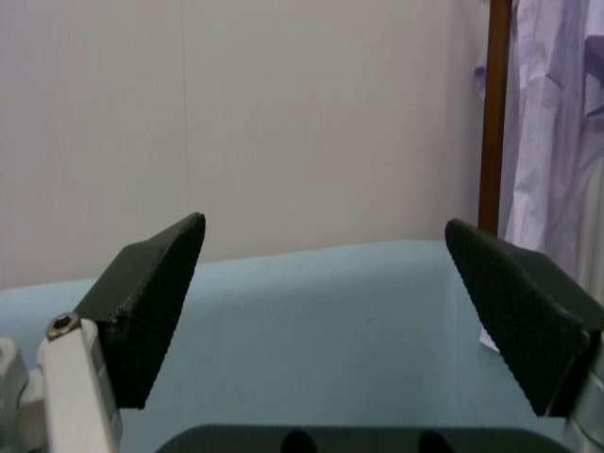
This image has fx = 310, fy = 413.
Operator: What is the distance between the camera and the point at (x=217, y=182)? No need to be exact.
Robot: 67 centimeters
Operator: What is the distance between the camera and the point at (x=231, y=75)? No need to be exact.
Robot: 65 centimeters
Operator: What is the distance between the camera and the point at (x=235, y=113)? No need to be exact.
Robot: 66 centimeters
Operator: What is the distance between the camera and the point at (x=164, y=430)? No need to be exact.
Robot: 52 centimeters
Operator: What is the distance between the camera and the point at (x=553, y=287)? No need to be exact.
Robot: 8 centimeters
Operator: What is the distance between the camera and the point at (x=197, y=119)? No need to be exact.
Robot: 64 centimeters
